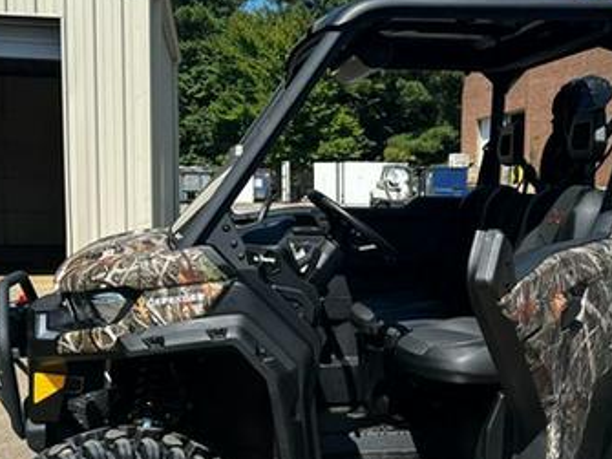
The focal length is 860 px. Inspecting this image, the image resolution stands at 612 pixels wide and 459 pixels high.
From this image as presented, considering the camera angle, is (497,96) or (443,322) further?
(497,96)

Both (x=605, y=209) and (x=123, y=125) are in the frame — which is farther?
(x=123, y=125)

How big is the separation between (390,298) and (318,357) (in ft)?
3.24

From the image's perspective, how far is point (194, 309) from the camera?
9.17 feet

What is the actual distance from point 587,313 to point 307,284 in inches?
43.1

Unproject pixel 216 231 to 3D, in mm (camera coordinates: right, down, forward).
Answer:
(-293, 3, 2926)

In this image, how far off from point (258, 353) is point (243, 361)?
0.12 m

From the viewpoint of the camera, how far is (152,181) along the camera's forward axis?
35.8 feet

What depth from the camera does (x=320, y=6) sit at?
1847 inches

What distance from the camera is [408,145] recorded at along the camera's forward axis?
1331 inches

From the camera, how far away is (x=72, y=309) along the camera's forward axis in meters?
2.88

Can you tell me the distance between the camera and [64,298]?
290 cm

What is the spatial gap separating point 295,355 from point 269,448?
46 cm

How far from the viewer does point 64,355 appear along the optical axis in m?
2.84

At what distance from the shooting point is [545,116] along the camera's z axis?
176 inches

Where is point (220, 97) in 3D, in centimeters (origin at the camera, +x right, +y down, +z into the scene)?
(-383, -596, 3915)

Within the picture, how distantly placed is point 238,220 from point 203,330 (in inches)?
32.3

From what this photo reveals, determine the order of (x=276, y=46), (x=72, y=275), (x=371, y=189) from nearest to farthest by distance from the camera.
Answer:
(x=72, y=275) → (x=371, y=189) → (x=276, y=46)

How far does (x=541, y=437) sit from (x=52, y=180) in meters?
16.5

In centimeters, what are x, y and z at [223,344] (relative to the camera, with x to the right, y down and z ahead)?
(-25, 35, 274)

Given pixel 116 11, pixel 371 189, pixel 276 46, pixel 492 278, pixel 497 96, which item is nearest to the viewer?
pixel 492 278

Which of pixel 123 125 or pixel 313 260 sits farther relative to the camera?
pixel 123 125

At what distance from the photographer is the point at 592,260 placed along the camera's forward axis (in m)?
2.68
